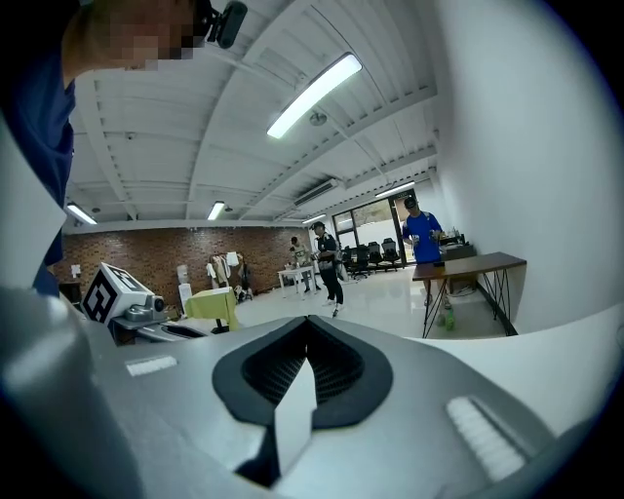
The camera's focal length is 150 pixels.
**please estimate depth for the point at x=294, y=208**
4381 mm

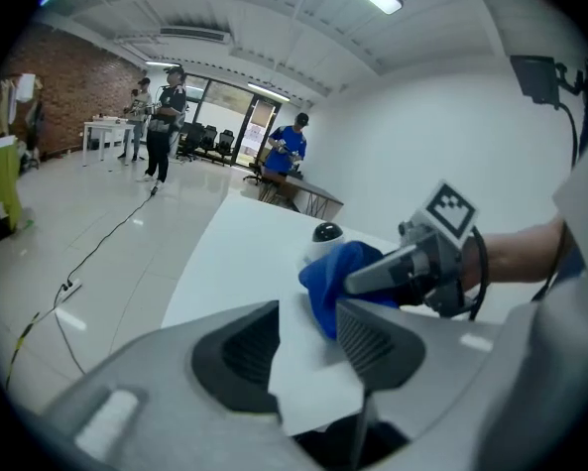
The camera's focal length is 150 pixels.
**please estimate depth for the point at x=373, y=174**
1339 mm

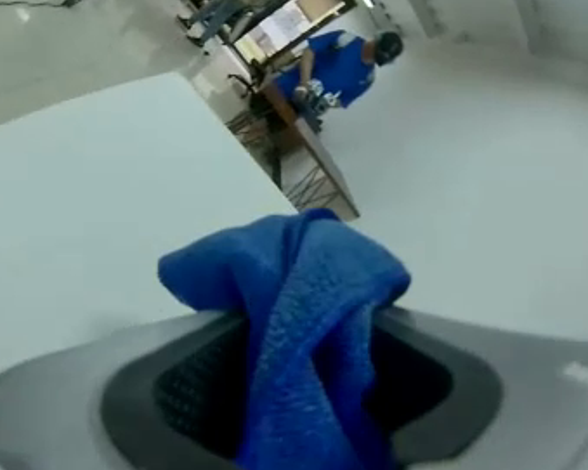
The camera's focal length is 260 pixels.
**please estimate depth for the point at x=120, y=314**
139 mm

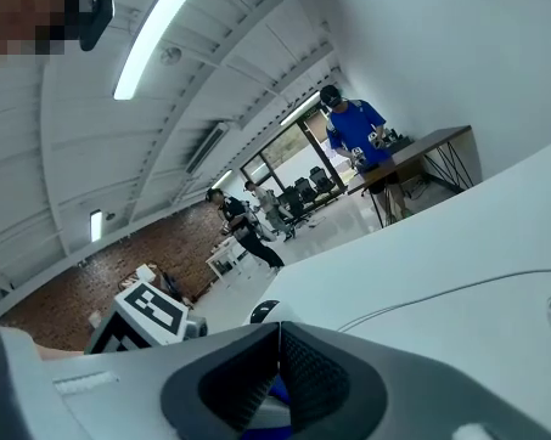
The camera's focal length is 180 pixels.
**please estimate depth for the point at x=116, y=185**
2640 mm

